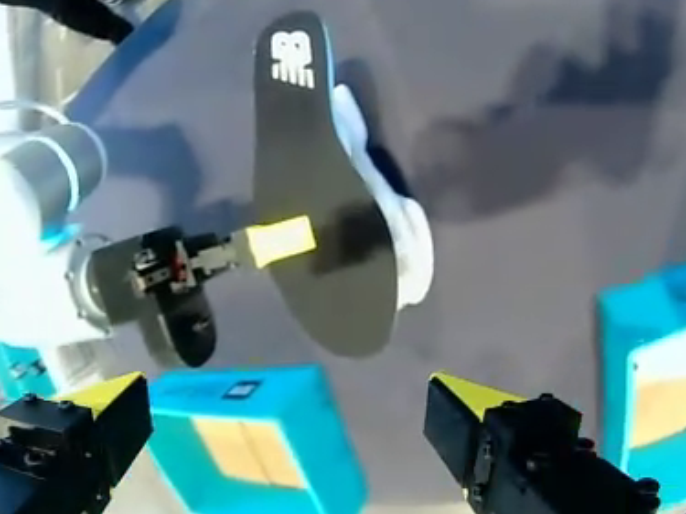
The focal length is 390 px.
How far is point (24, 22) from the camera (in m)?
2.05
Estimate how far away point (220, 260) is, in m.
0.26
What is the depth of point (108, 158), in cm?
69.0
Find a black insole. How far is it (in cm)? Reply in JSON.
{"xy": [339, 288], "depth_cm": 25.4}
